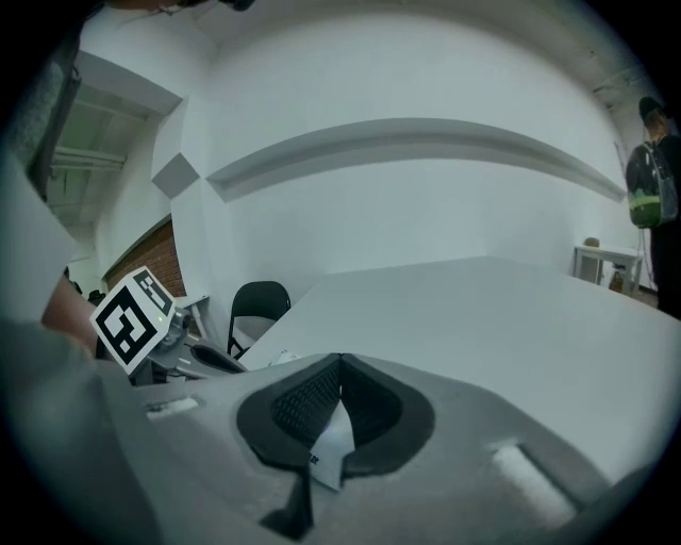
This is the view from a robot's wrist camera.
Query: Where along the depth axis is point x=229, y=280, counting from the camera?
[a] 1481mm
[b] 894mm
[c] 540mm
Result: [b]
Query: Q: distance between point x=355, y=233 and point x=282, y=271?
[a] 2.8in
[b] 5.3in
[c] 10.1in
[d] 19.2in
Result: [d]
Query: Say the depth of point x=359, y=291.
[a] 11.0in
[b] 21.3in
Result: [b]
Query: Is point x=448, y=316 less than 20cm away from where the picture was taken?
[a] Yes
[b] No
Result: [b]
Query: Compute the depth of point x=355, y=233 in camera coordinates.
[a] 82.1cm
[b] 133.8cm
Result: [a]
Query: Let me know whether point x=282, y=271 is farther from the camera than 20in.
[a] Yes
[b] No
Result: [a]
